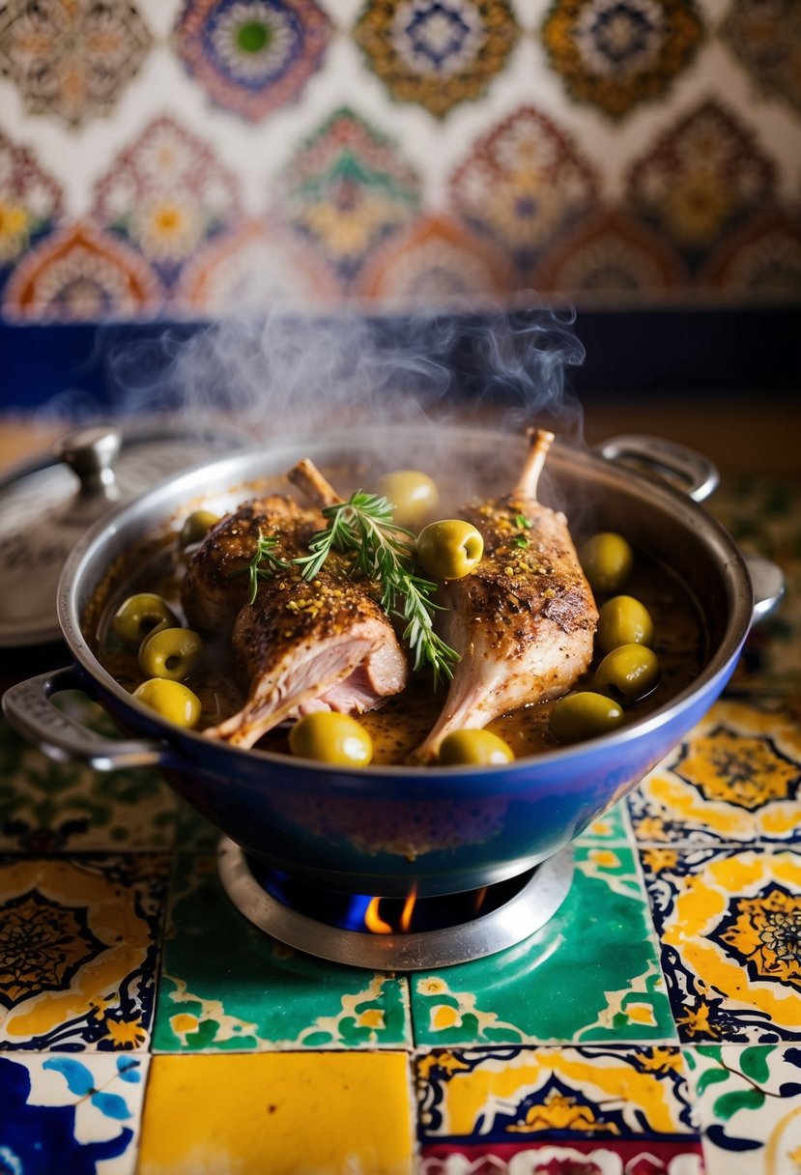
Question: Quick one: is the roasted meat piece seen at column 513, row 610 under 110 mm wide?
A. Yes
B. No
Answer: A

Question: For my lab report, what is the width of the rosemary sprig seen at column 386, row 567?
A. 23 mm
B. 43 mm
C. 12 mm
D. 7 mm
Answer: B

Question: Give me a length estimate for the green olive seen at column 331, row 739.
A. 28 mm
B. 18 mm
C. 45 mm
Answer: A

Question: Depth of the rosemary sprig seen at column 386, row 567 from the viewer?
A. 2796 mm
B. 1036 mm
C. 1702 mm
D. 631 mm
Answer: D

Question: Taking depth into account, what's the distance between the green olive seen at column 331, row 739 and the exposed bone seen at column 533, row 463?
A. 174 mm
B. 370 mm
C. 82 mm
Answer: A

Question: How far away does the exposed bone seen at column 533, row 463 sit from the point where this was shot?
A. 976 mm
B. 492 mm
C. 1375 mm
D. 693 mm
Answer: D

